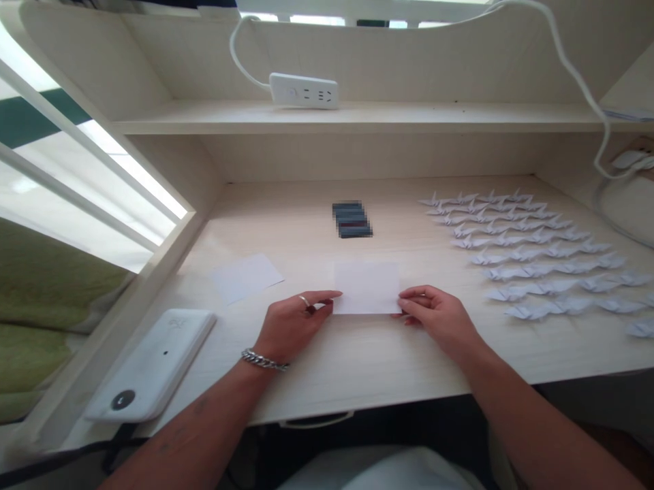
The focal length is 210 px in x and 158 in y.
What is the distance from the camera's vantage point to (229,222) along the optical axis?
53.4cm

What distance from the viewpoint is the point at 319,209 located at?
0.56 m

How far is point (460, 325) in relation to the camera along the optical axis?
0.758ft

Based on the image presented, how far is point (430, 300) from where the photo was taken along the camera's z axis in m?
0.29

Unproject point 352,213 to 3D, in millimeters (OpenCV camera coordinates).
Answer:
(65, -101, 506)

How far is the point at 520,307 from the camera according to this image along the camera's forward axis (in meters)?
0.29

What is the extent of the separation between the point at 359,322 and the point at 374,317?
2.2 cm

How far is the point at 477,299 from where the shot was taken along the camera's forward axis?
1.056ft

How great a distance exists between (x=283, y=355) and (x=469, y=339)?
21.5 cm

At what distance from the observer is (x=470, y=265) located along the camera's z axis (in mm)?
377

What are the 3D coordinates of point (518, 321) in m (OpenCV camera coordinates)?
(0.297, 0.159, 0.287)

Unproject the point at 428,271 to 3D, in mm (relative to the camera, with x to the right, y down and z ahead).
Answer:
(195, 68, 379)

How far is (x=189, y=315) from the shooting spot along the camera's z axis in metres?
0.33

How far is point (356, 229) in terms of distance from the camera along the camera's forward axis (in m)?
0.47
